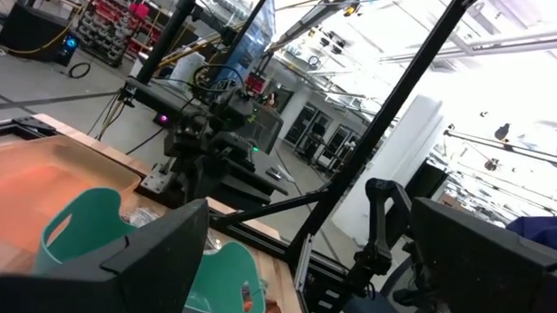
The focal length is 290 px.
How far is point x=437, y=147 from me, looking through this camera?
469.0 centimetres
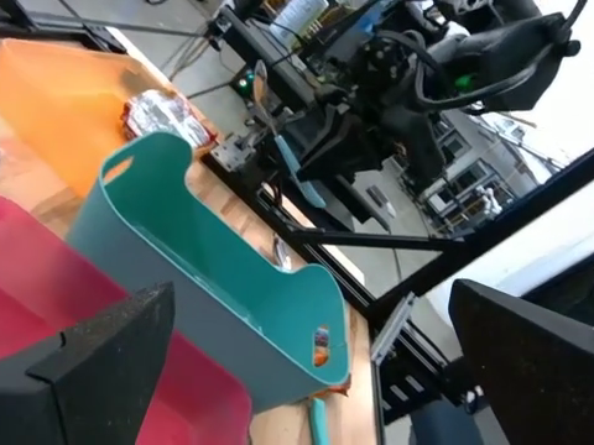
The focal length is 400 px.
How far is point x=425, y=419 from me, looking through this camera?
155.1 centimetres
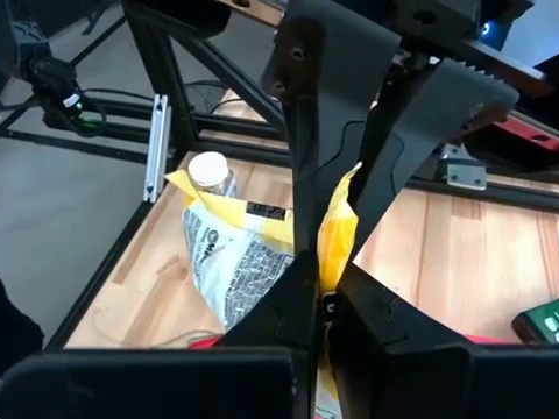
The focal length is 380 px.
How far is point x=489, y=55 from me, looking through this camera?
11.6 centimetres
